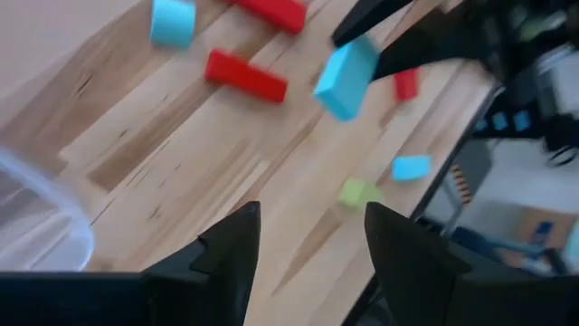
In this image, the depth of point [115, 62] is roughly 22.0 centimeters.
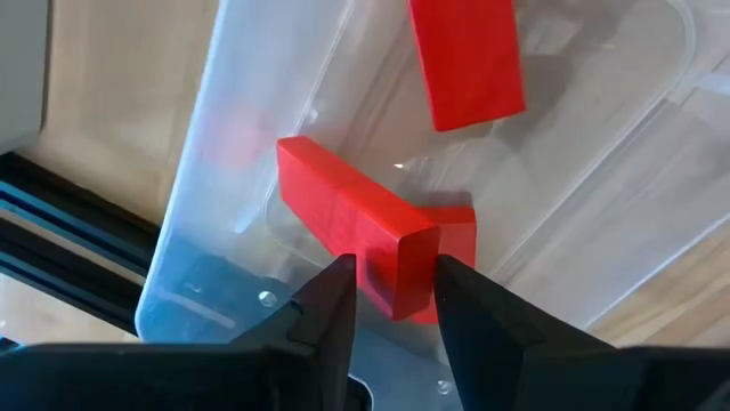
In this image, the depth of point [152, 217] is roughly 20.1 centimeters.
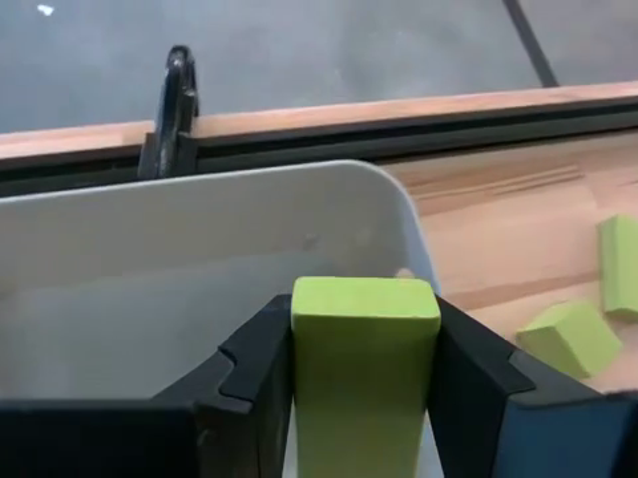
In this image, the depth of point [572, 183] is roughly 28.4 centimeters.
